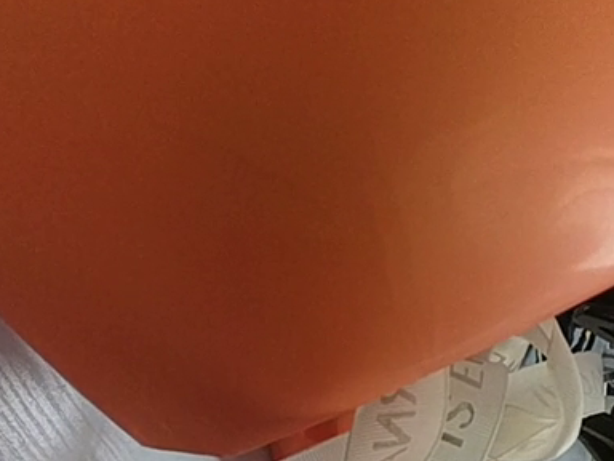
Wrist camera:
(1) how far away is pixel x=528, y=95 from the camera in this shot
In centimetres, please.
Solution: I'd say 6.4 cm.
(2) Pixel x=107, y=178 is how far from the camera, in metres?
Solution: Close to 0.076 m.
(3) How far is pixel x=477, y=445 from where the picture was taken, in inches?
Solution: Pixel x=477, y=445 sits about 3.9 in away.
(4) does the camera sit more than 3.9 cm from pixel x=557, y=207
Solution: yes
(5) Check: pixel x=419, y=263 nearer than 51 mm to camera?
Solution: no
